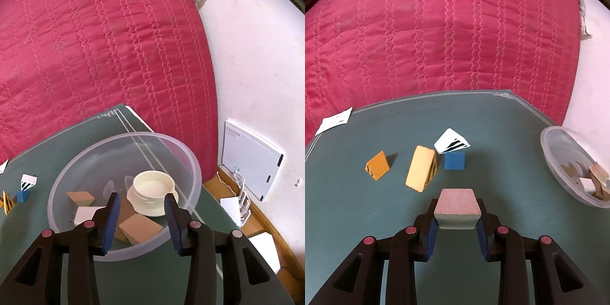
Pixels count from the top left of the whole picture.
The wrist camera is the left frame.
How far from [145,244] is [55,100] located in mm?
607

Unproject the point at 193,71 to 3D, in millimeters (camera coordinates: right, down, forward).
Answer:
(203, -394, 606)

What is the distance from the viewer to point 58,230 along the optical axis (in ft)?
0.419

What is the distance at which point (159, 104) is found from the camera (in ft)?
2.069

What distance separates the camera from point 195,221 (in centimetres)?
7.8

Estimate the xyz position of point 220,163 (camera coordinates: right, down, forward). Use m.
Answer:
(0.487, 0.071, 0.949)

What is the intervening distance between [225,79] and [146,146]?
2.103 ft

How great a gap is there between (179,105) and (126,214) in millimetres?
608

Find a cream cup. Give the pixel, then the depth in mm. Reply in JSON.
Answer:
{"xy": [152, 187], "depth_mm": 169}

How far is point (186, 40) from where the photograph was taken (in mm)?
519

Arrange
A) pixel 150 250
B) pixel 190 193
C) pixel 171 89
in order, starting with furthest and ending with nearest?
pixel 171 89 > pixel 190 193 > pixel 150 250

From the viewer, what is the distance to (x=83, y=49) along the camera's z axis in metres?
0.411

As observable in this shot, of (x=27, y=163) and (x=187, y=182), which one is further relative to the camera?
(x=27, y=163)

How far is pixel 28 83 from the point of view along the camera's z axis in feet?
1.242

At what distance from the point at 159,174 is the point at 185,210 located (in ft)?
0.310

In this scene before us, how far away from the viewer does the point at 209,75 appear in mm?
648

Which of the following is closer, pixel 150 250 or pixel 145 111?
pixel 150 250

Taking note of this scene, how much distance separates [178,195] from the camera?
18.1 cm
